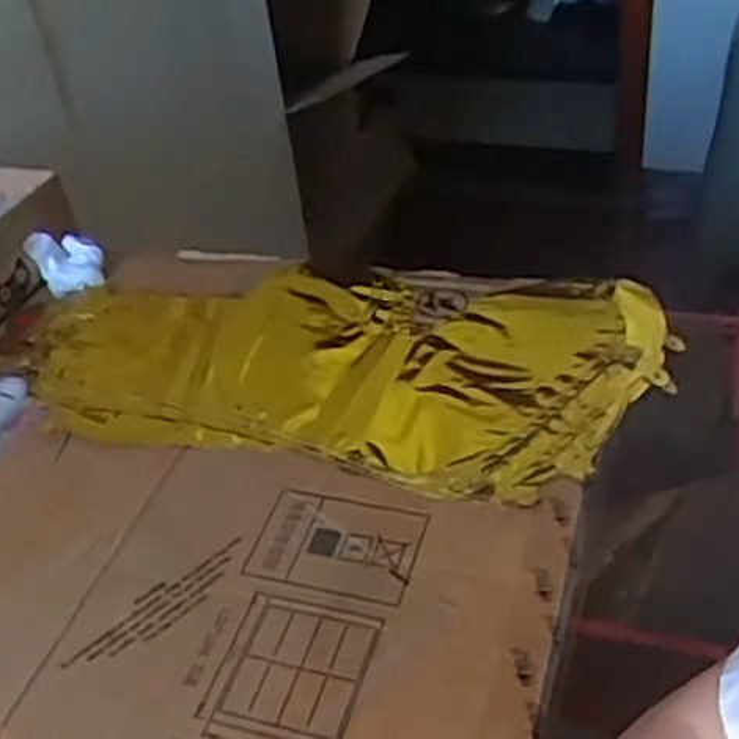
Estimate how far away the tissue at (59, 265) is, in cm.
78.1
